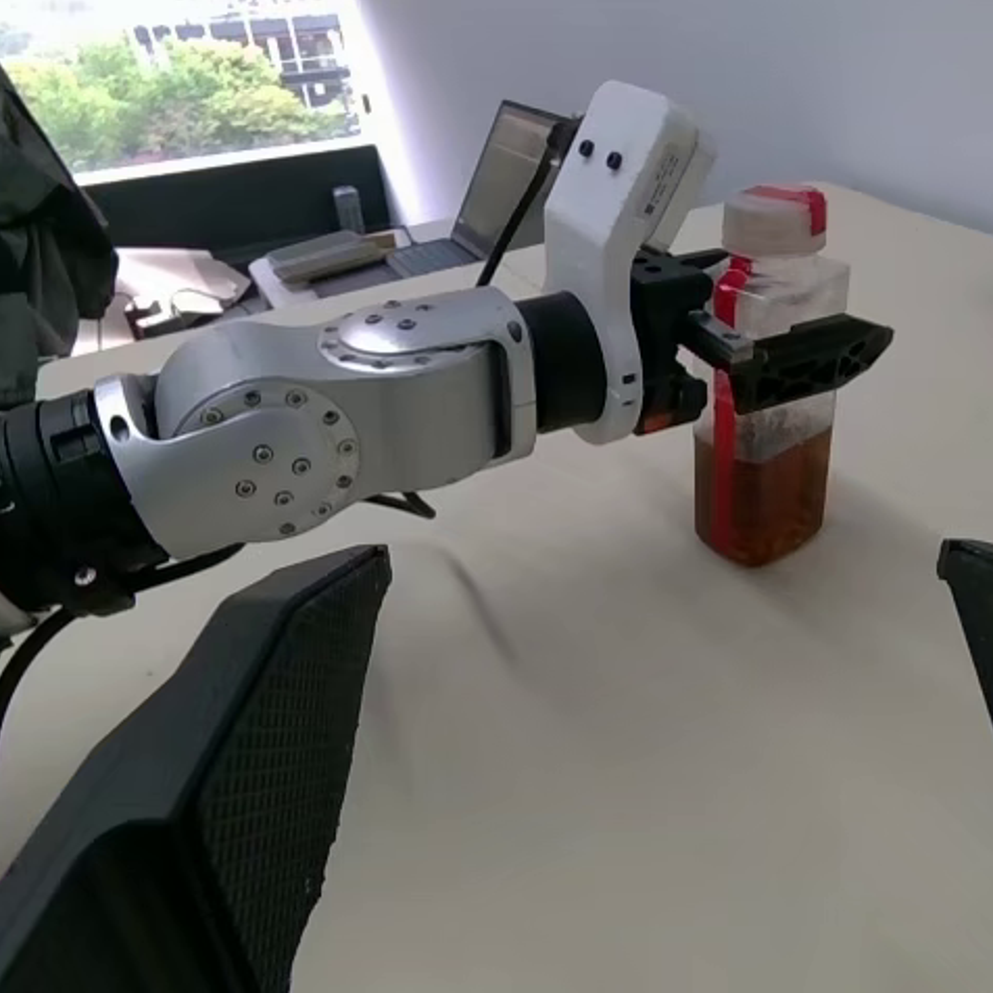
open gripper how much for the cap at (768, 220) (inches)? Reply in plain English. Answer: The estimated width of the cap at (768, 220) is 1.4 inches.
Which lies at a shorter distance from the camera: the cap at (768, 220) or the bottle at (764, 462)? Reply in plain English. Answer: Comparing how far the cap at (768, 220) and the bottle at (764, 462) are from the camera, the nearer is the cap.
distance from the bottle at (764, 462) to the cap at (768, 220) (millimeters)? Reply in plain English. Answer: The distance of the bottle at (764, 462) from the cap at (768, 220) is about 96 millimeters.
